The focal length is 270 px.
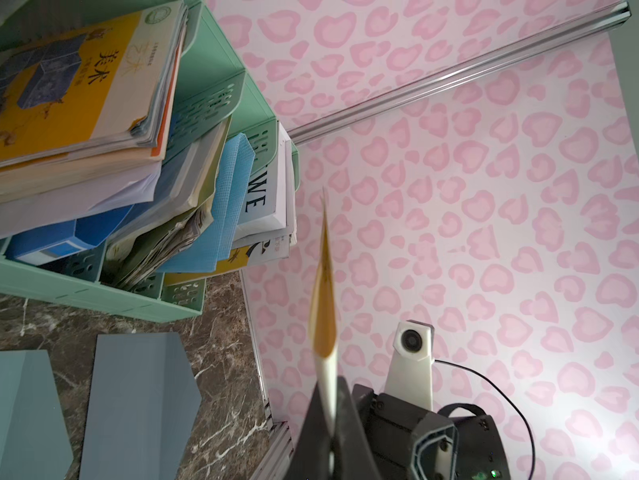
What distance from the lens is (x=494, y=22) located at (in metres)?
0.497

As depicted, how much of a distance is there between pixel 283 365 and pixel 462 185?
0.664 meters

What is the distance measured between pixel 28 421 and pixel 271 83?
576 millimetres

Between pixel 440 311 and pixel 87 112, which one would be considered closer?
pixel 87 112

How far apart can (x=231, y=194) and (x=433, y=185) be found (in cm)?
51.8

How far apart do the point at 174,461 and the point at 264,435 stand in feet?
0.884

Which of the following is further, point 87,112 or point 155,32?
point 155,32

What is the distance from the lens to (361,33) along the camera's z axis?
18.38 inches

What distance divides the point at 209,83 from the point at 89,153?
21.4 centimetres

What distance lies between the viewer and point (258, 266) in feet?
2.660

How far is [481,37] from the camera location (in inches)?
20.71

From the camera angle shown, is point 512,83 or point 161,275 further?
point 512,83

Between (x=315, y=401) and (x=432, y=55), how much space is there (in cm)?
66.6

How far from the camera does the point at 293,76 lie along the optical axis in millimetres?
533

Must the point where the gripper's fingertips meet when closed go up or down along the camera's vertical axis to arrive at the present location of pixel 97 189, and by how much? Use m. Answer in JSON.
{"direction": "up", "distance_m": 0.087}

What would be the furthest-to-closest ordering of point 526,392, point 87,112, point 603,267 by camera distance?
point 526,392
point 603,267
point 87,112

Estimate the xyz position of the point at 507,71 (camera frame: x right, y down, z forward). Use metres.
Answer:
(0.428, -0.358, 0.589)

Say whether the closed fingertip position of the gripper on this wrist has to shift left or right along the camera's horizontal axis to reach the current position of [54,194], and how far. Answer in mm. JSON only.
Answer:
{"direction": "left", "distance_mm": 228}

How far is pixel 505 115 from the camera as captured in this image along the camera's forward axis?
595 mm

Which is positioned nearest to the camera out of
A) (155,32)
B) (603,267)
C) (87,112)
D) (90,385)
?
(87,112)

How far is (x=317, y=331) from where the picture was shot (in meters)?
0.078

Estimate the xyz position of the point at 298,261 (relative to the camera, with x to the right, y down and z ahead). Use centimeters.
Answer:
(-5.9, 5.8, 77.3)

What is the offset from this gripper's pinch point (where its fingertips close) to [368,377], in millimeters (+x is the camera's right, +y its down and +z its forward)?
(129, 295, 621)

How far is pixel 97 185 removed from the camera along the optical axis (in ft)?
0.730

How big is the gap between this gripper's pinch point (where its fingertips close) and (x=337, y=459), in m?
0.032

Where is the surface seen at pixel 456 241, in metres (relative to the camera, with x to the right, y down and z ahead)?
(0.338, 0.005, 0.642)

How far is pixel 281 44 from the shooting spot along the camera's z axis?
1.488ft
